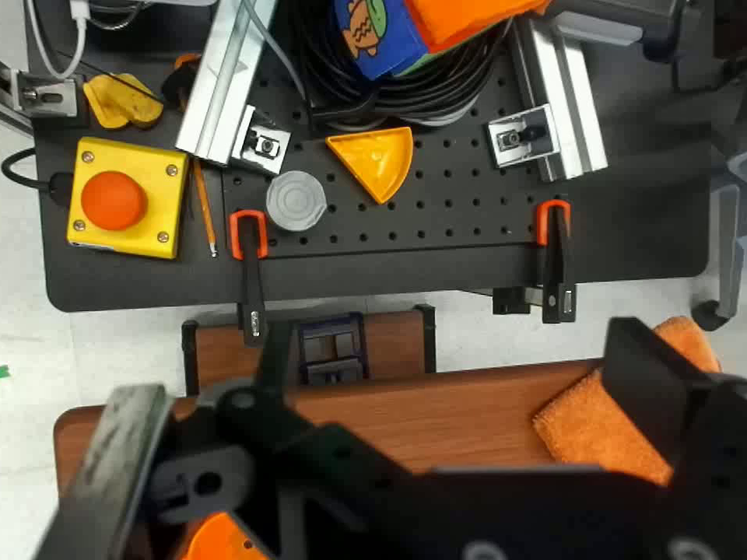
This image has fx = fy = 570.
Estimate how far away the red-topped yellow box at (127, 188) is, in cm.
39.6
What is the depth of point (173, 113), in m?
0.438
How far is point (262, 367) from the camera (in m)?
0.133
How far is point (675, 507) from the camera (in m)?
0.077
